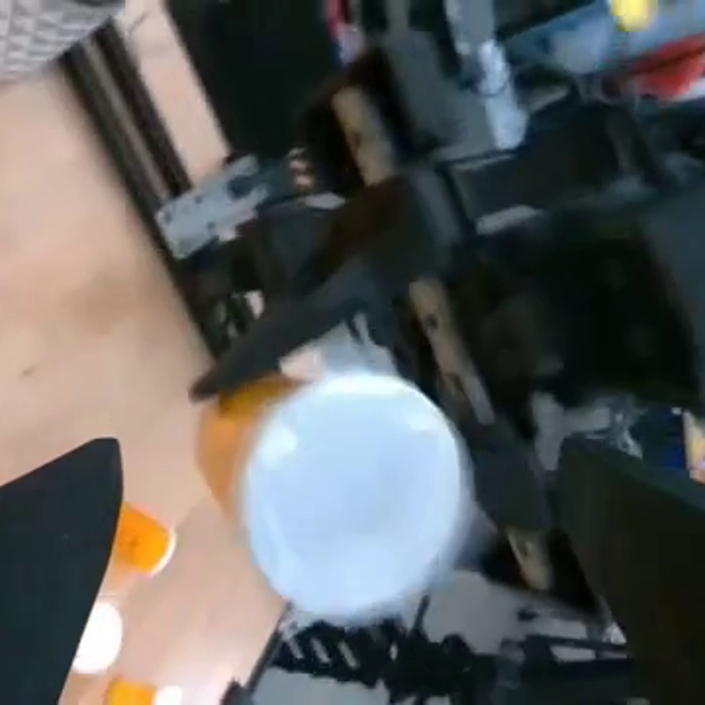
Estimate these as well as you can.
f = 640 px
Prompt: How far do the fingertips need to slide left or right to match up with the white cap at column 353, row 490, in centimeters?
Response: 0.2 centimetres to the right, roughly.

Prompt: Robot, how far up or down in your own frame do you need to shift to line up with the white cap at column 353, row 490, in centimeters?
Response: A correction of 0.7 centimetres down.

